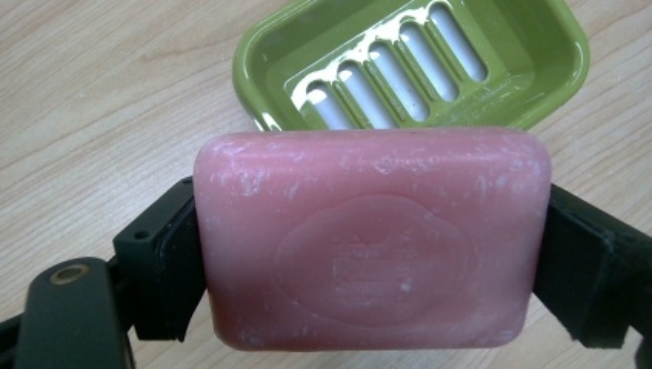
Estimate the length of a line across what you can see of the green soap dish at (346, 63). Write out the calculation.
Physical span ≈ 14.0 cm
Edges: (234, 65), (588, 65)
Span in pixels = 588 − 234 = 354 px
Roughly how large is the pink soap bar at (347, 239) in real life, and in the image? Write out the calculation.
Physical span ≈ 7.6 cm
Edges: (202, 243), (540, 236)
Span in pixels = √((540 − 202)² + (243 − 236)²) = 338 px
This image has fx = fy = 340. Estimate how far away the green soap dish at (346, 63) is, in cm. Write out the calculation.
Depth = focal length × physical span ÷ span in pixels = 340 × 14.0 ÷ 354 = 13.4 cm
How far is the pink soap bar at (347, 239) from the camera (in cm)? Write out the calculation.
Depth = focal length × physical span ÷ span in pixels = 340 × 7.6 ÷ 338 = 7.6 cm
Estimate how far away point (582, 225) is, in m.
0.068
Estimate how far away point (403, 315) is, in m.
0.077
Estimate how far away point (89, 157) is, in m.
0.155
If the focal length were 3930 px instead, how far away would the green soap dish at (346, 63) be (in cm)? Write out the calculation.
Depth = focal length × physical span ÷ span in pixels = 3930 × 14.0 ÷ 354 = 155.4 cm
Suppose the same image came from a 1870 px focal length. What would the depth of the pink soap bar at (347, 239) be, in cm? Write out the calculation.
Depth = focal length × physical span ÷ span in pixels = 1870 × 7.6 ÷ 338 = 42.0 cm
